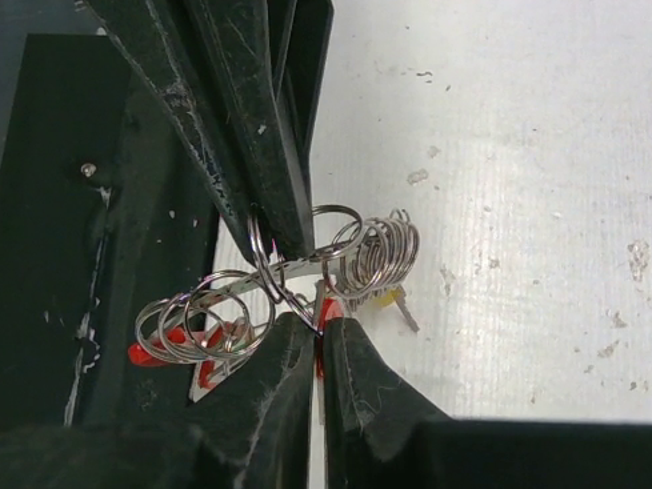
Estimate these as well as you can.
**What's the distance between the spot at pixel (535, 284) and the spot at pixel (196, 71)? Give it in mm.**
235 mm

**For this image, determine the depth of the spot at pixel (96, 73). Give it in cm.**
35 cm

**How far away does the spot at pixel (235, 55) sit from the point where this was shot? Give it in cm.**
12 cm

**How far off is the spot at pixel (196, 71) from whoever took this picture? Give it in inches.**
5 in

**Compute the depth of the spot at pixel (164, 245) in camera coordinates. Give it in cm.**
33 cm

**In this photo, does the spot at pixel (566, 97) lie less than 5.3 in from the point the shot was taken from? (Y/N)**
N

